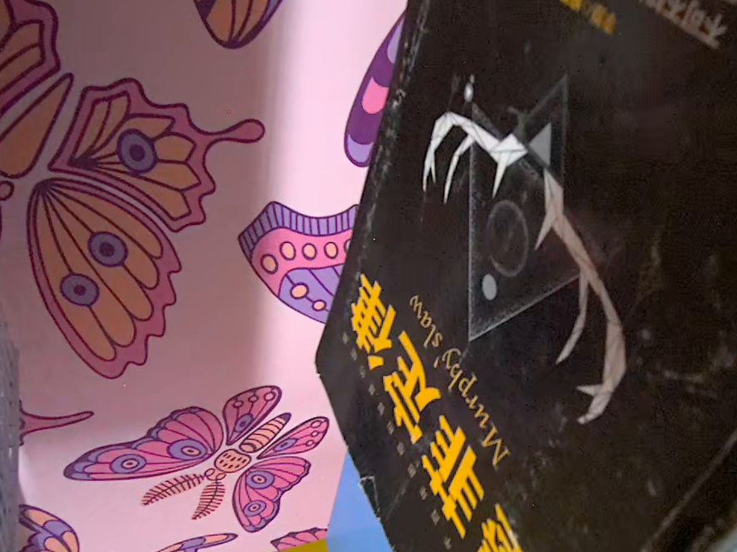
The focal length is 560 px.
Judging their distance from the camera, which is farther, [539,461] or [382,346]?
[382,346]

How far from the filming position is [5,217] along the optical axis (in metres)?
0.373

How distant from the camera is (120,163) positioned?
360mm

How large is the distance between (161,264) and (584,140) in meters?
0.354

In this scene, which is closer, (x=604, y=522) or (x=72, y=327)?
(x=604, y=522)

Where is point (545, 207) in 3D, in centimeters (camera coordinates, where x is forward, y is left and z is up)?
(11.3, -3.8, 1.4)

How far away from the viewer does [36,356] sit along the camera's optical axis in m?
0.446

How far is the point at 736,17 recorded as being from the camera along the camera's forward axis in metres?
0.070

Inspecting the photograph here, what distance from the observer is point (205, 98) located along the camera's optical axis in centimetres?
34.1

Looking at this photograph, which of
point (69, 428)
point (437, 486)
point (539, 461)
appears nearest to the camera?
point (539, 461)

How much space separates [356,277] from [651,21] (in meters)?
0.141

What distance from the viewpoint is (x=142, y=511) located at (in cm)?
60.5

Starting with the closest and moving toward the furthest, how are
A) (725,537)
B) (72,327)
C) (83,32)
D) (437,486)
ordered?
(725,537)
(437,486)
(83,32)
(72,327)

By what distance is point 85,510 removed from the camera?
582mm

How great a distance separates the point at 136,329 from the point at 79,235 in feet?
0.274

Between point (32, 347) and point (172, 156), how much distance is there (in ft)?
0.558

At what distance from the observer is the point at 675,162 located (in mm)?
82

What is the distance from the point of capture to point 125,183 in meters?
0.369

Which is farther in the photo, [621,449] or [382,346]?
[382,346]

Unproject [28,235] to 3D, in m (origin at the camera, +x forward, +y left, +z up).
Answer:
(0.383, 0.184, 0.022)

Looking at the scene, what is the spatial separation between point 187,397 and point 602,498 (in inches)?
17.56

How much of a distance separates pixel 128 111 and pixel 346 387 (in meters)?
0.203

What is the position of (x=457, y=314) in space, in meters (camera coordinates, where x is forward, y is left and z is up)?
(0.151, -0.025, -0.010)
